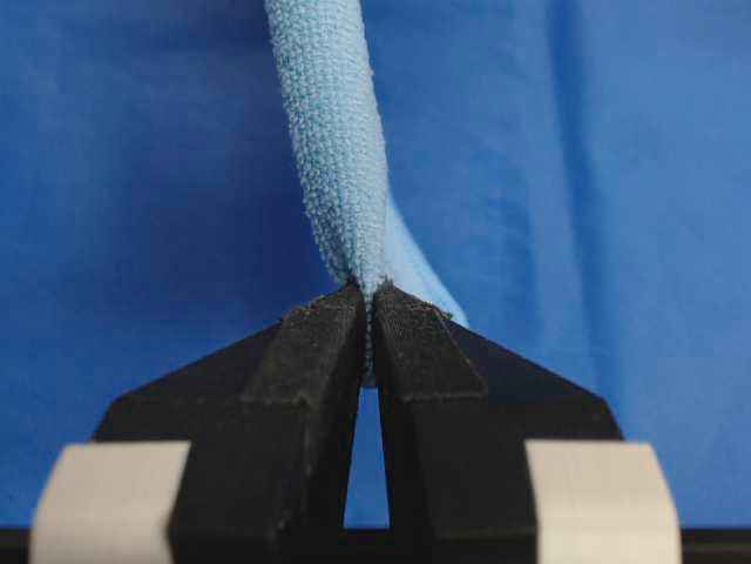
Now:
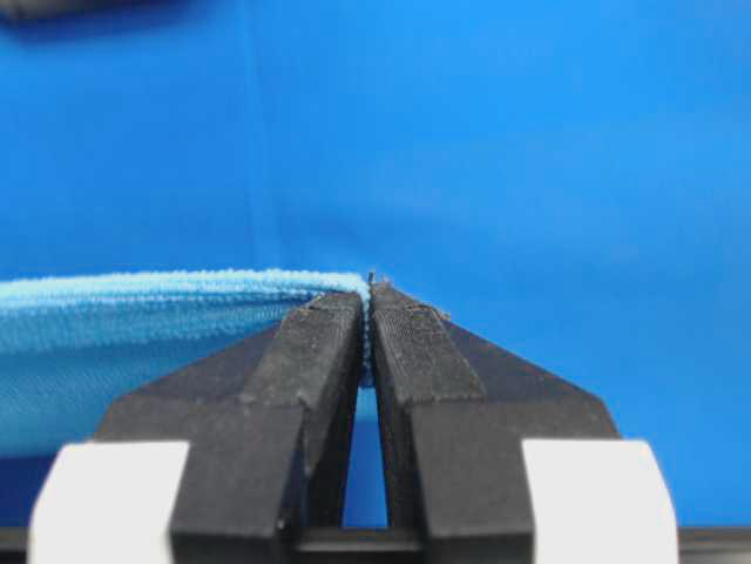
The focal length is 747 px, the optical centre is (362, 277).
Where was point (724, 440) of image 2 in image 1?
out of view
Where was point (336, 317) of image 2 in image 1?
moved
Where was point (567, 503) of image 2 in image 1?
on the gripper
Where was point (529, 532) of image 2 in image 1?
on the gripper
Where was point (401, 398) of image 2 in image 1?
on the gripper
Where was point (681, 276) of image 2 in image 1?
out of view
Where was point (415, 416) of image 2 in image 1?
on the gripper
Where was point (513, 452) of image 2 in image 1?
on the gripper
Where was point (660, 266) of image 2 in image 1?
out of view
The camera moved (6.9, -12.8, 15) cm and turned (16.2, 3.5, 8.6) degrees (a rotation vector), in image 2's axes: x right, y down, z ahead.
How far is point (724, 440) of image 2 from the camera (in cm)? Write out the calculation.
Match in image 1: out of view, so can't triangulate
Estimated depth ≈ 22.4 cm
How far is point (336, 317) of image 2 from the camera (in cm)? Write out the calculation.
Match in image 1: it moved, so can't triangulate
Estimated depth ≈ 13.2 cm
